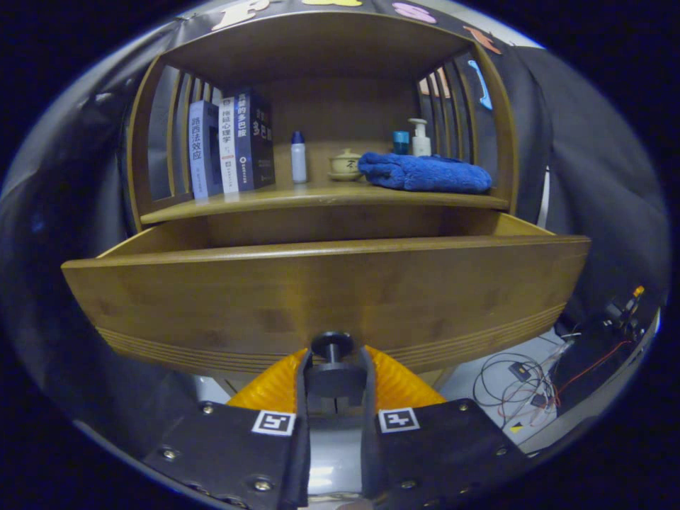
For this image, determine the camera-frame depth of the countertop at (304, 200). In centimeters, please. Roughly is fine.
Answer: 25cm
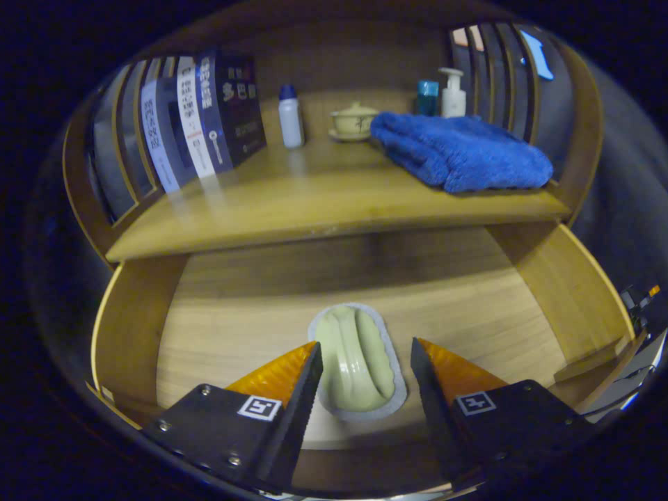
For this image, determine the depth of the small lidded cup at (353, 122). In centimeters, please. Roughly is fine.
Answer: 29cm
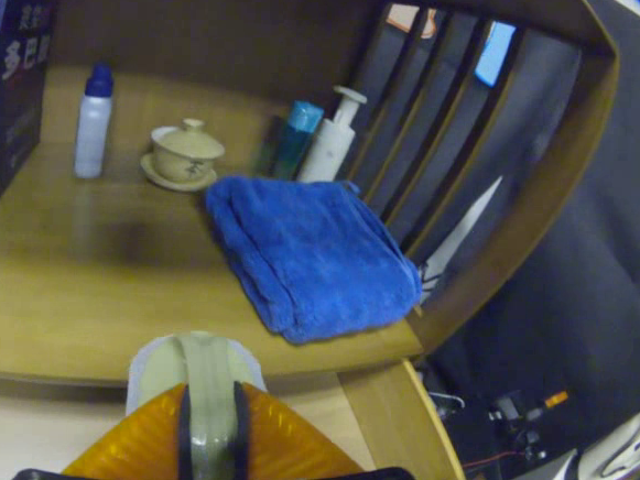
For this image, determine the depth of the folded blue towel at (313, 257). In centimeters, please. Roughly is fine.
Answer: 28cm
